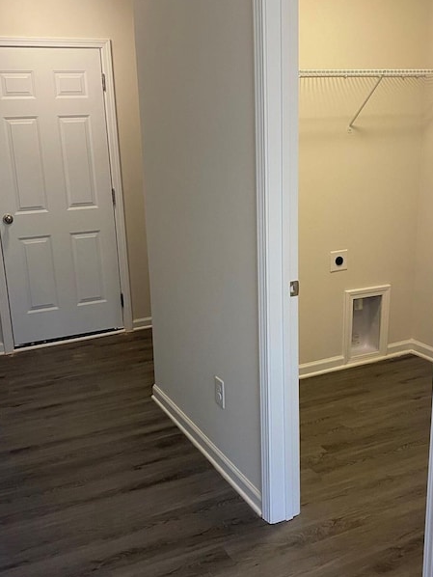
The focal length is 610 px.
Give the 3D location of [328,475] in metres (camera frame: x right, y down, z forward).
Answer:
(0.50, 0.84, 2.72)

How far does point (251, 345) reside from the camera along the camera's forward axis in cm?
237

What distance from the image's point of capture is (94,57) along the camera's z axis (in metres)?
4.36

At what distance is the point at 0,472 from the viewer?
9.44 feet

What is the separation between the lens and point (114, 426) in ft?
10.8

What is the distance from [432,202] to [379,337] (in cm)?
92

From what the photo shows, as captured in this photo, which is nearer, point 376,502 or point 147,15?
point 376,502

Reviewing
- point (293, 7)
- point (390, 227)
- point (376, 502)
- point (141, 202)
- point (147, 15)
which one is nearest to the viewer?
point (293, 7)

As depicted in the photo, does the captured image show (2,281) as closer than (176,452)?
No

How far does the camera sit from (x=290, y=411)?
2.31 metres

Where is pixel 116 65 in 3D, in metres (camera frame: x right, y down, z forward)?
(-0.72, -1.61, 4.44)

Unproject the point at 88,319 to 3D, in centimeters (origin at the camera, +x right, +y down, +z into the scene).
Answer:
(-99, 24, 473)

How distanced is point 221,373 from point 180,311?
50 cm

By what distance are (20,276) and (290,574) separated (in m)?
3.06

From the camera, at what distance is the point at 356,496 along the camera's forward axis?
255cm

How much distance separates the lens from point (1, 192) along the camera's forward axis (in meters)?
4.27

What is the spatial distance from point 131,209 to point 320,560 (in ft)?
10.3

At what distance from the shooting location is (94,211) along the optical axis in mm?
4591

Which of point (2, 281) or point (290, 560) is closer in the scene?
point (290, 560)

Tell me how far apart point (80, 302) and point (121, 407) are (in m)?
1.39

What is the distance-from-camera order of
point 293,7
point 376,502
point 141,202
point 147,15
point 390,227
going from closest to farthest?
point 293,7
point 376,502
point 147,15
point 390,227
point 141,202

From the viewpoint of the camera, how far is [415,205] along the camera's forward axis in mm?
3888

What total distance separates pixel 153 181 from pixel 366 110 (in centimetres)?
137
